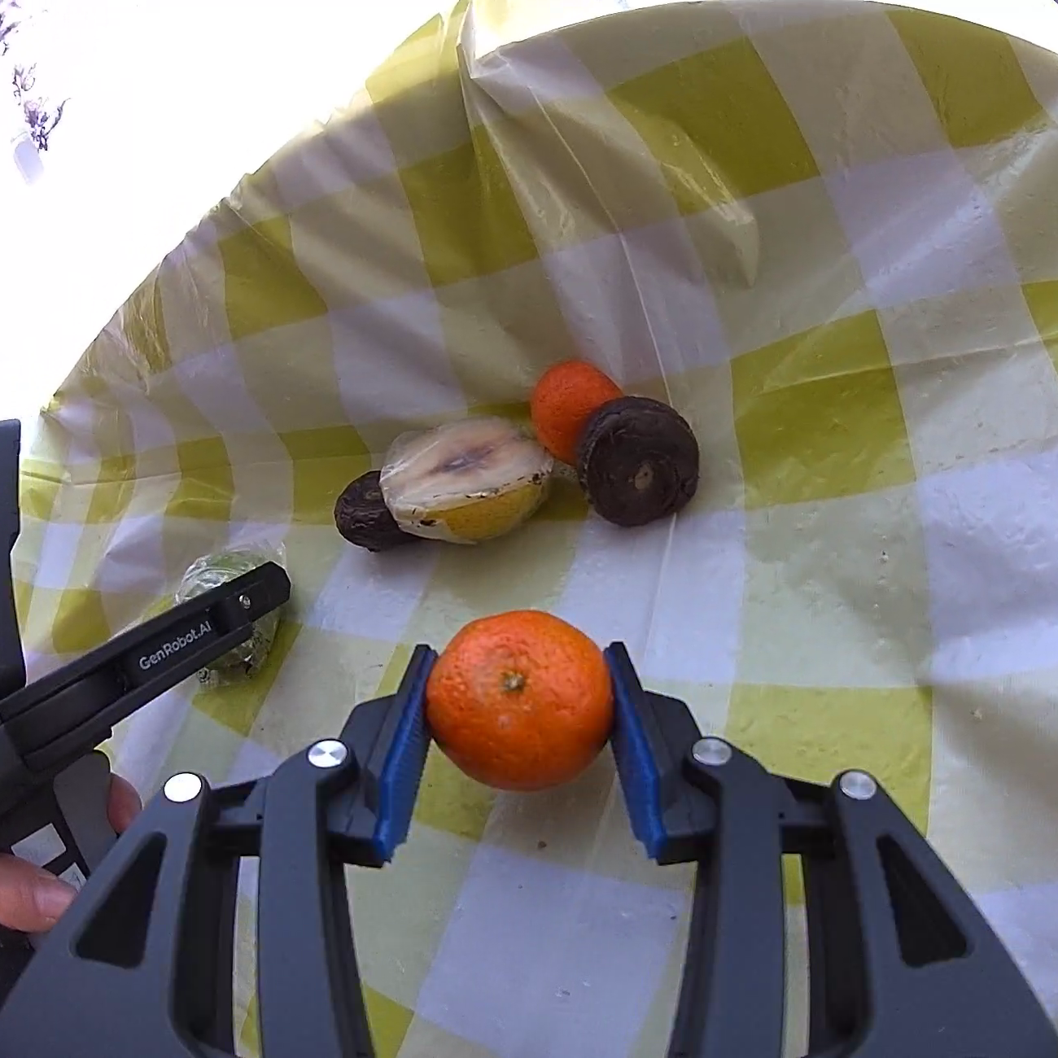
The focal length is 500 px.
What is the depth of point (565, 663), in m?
0.10
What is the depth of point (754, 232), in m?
0.14
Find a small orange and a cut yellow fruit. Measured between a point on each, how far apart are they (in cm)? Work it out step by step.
Small orange: at (517, 696), depth ~ 9.3 cm
Cut yellow fruit: at (463, 483), depth ~ 16.8 cm
Gap in the image plane ~ 5.2 cm
Depth gap = 16.8 - 9.3 = 7.5 cm
Total distance = sqrt(gap in the image plane**2 + depth gap**2) = sqrt(5.2**2 + 7.5**2) = 9.1 cm
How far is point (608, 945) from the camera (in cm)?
8.7
